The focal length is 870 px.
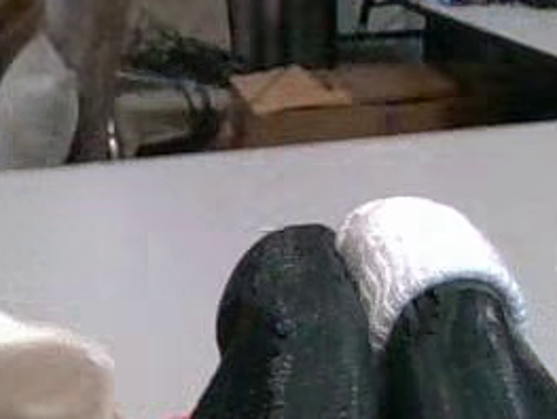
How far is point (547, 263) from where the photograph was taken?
59.2 centimetres

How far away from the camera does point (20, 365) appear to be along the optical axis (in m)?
0.273

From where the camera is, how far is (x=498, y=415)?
0.214ft

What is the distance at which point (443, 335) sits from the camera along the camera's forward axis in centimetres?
7.4

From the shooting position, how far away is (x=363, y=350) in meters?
0.074

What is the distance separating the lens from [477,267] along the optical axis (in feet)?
0.272
